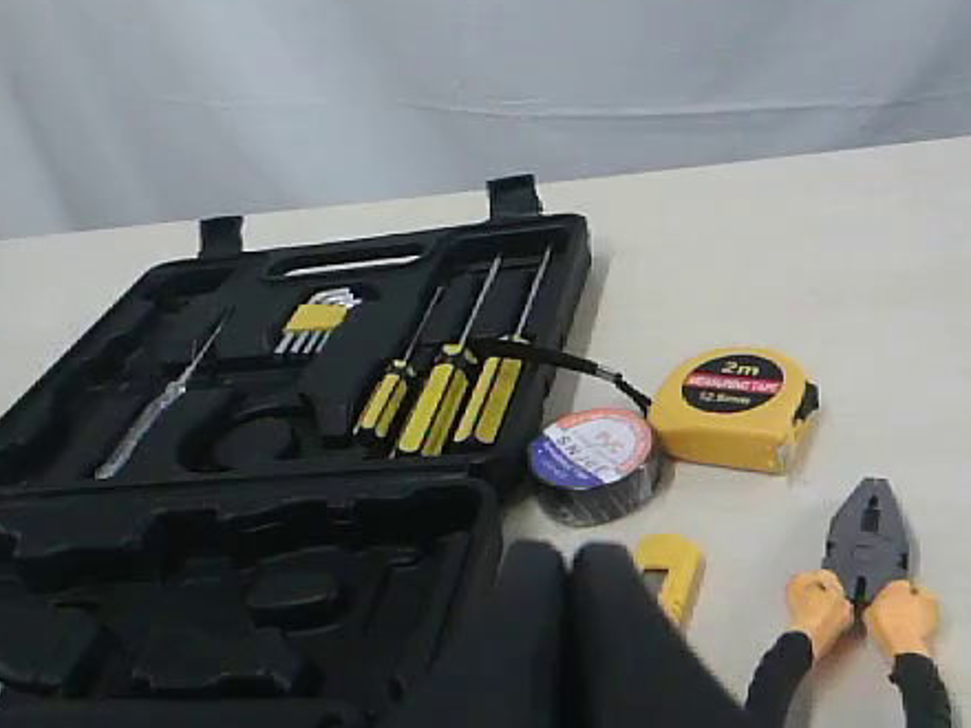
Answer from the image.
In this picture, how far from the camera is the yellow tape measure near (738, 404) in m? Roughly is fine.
0.43 metres
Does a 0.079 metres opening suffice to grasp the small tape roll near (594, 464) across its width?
yep
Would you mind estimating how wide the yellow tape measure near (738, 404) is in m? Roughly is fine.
0.06 metres
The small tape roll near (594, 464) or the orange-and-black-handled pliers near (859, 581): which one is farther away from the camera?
the small tape roll
